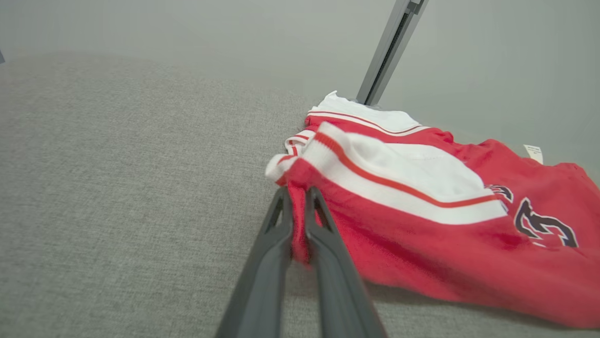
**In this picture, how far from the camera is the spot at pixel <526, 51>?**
It's roughly 58.7 cm from the lens.

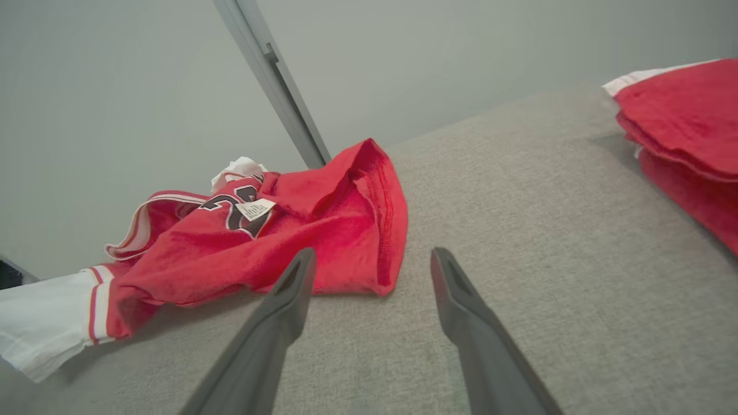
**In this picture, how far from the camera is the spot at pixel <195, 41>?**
It's roughly 51.2 cm from the lens.

